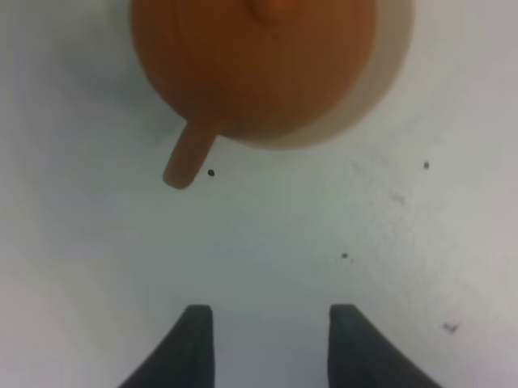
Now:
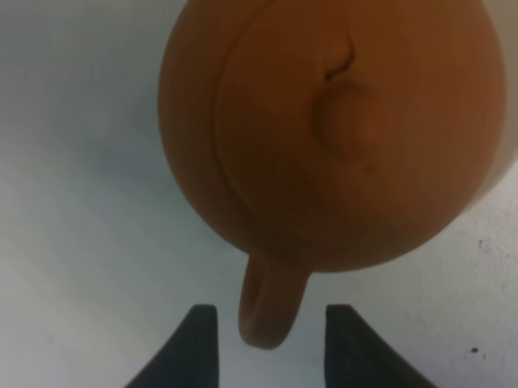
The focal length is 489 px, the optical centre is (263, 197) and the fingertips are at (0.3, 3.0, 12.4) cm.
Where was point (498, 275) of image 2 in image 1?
[367, 194]
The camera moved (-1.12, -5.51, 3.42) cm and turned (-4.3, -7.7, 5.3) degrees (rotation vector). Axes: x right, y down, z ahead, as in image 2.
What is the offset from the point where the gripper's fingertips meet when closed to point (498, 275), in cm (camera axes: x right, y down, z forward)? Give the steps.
Match in image 1: (367, 194)
Lens distortion: small
Corrected for the turn = (367, 194) rotated by (4.3, 7.7, -5.3) degrees = (436, 143)
Shift in y = 143 - 275 = -132 px
Pixels from centre = 143 - 197 = -54 px
Depth = (focal length × move down - pixels from centre × move ahead) / shift = (489 × (-5.51) - (-54) × 3.42) / (-132) = (-2694.39 - (-184.68)) / (-132) = -2509.71 / (-132) = 19.0 cm
Right of the camera ≈ 8.9 cm
Down from the camera ≈ 3.0 cm
From the fingertips = (right, down, depth) - fingertips = (8.9, 3.0, 19.0) - (0.3, 3.0, 12.4) = (8.6, 0.0, 6.6) cm
Between the fingers? no
